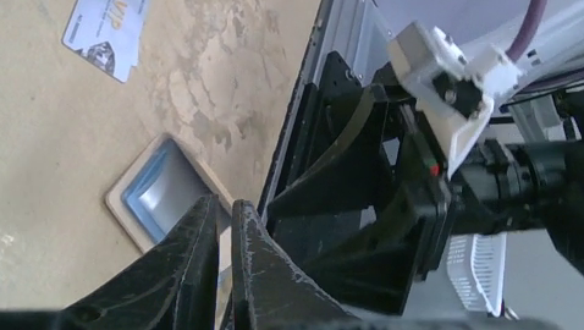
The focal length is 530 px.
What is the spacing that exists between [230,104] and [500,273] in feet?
1.851

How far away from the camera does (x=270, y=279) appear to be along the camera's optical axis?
0.291ft

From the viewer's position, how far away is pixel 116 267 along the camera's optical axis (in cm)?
33.1

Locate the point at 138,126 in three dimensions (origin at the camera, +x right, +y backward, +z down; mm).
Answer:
(-110, -368, -28)

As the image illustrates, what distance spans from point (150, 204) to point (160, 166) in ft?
0.100

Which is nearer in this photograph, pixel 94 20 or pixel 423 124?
pixel 423 124

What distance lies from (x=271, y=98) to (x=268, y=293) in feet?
1.471

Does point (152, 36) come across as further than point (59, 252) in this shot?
Yes

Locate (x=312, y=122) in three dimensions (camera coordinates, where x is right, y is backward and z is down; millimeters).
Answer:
(20, -550, -45)

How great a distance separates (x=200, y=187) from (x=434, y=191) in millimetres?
193

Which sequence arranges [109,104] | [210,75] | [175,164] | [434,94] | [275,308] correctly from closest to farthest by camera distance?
[275,308]
[434,94]
[109,104]
[175,164]
[210,75]

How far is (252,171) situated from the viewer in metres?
0.467

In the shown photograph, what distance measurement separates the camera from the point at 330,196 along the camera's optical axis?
1.251 ft

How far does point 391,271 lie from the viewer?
307 millimetres

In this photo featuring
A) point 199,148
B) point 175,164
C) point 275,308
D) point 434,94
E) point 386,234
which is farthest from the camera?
point 199,148

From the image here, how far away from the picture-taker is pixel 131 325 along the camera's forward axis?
2.57 inches

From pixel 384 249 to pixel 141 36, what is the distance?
23.9 centimetres

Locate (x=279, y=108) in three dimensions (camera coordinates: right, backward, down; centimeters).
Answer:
(-1.4, -52.6, -5.8)

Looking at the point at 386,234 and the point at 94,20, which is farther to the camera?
the point at 94,20

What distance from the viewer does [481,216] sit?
310 millimetres

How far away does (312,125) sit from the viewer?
54.9 cm

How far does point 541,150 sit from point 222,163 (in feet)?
0.776

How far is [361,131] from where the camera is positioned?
0.348 m
